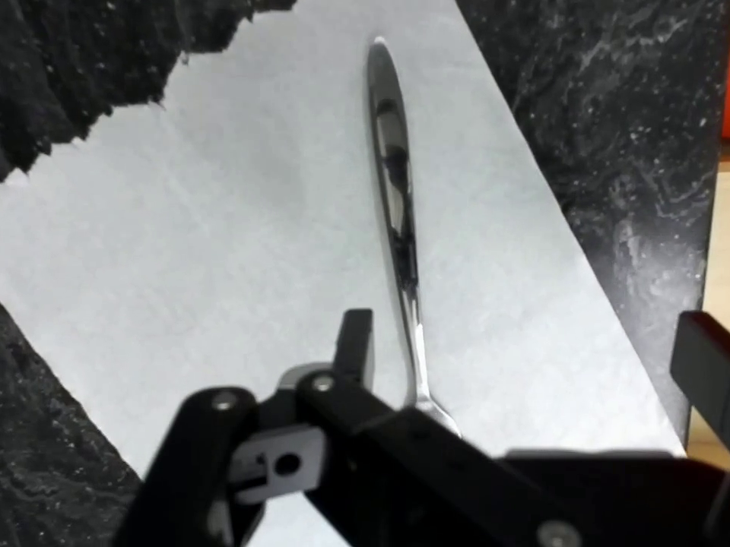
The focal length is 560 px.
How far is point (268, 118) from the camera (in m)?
0.19
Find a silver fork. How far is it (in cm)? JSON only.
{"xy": [389, 130], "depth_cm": 19.0}
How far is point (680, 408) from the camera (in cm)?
22.1
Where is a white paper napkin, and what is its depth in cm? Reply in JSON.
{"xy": [176, 253], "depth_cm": 20.0}
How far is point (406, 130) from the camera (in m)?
0.19
